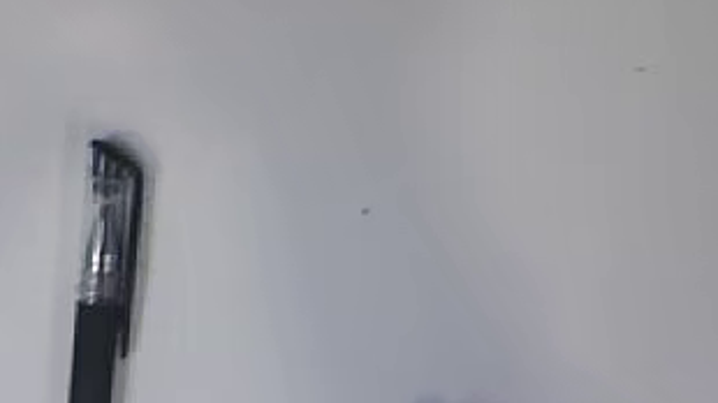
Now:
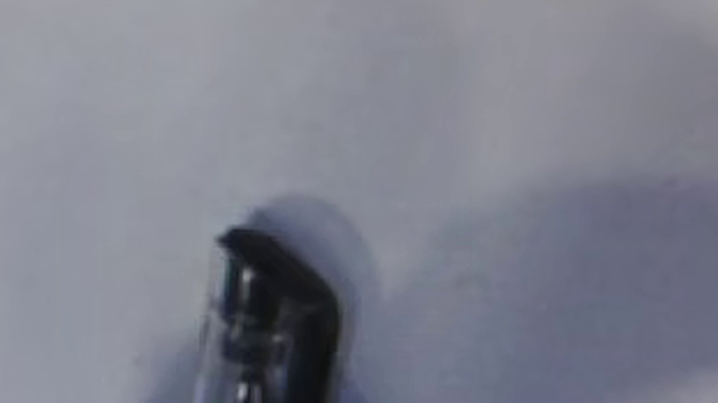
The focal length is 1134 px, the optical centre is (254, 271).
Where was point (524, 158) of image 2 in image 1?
[218, 106]
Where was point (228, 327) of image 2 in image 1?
[97, 179]
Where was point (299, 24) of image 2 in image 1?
[124, 55]
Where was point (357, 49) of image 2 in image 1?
[147, 64]
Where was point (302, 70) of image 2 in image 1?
[126, 74]
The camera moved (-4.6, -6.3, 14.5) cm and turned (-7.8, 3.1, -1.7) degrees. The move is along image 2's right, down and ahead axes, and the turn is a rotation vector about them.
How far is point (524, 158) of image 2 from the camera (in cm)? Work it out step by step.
Match in image 1: (218, 106)
Lens distortion: small
Corrected for the turn = (218, 106) rotated by (7.8, -3.1, 1.7) degrees = (162, -59)
Shift in x = 162 - 524 = -362 px
Pixels from centre = 162 - 254 = -92 px
Depth = (focal length · move right - pixels from centre · move ahead) / shift = (1134 · (-4.6) - (-92) · 14.5) / (-362) = (-5216.4 - (-1334)) / (-362) = -3882.4 / (-362) = 10.7 cm
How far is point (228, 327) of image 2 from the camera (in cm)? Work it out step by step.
Match in image 1: (97, 179)
Lens distortion: small
Corrected for the turn = (97, 179) rotated by (7.8, -3.1, 1.7) degrees = (35, 14)
Shift in y = 14 - 327 = -313 px
Pixels from centre = 14 - 271 = -257 px
Depth = (focal length · move down - pixels from centre · move ahead) / shift = (1134 · (-6.3) - (-257) · 14.5) / (-313) = (-7144.2 - (-3726.5)) / (-313) = -3417.7 / (-313) = 10.9 cm
